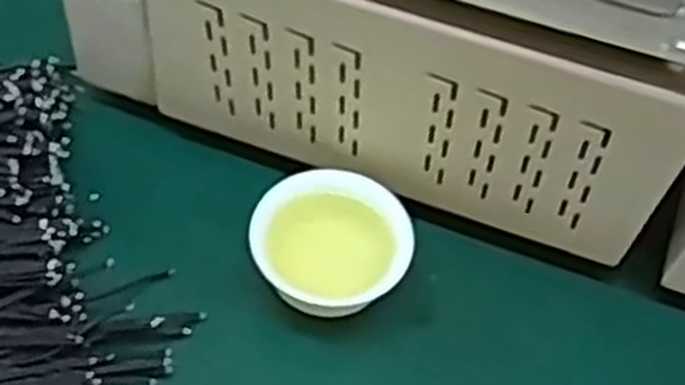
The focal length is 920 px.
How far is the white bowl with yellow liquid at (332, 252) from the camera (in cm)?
32.8
